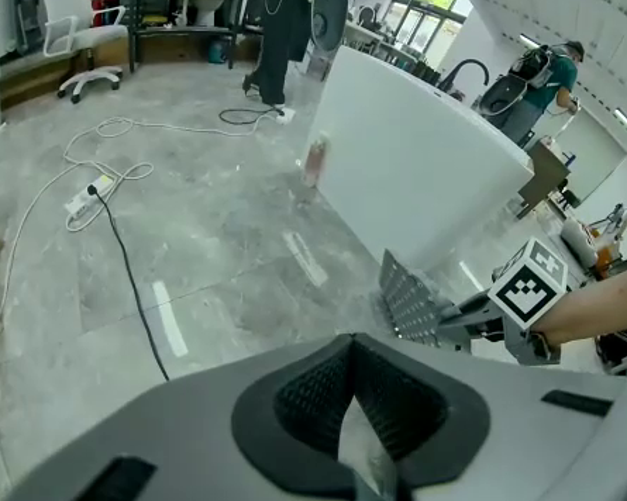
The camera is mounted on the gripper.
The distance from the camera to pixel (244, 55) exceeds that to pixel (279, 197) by 1021 mm.
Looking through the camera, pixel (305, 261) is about 732 mm away.
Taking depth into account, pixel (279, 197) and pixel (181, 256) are 435 mm apart.
